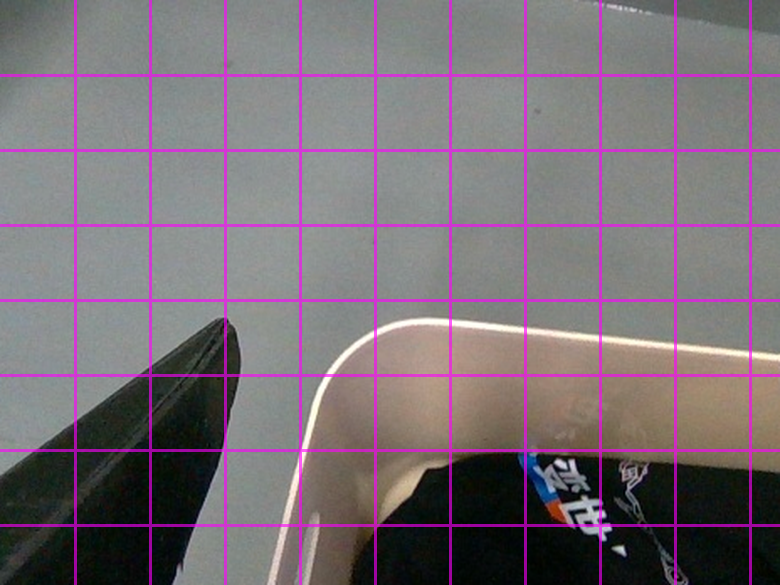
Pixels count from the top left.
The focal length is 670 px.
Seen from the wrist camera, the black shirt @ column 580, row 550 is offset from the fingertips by 8.0 cm right.
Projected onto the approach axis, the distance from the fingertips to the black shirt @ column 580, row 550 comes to 19.3 cm.
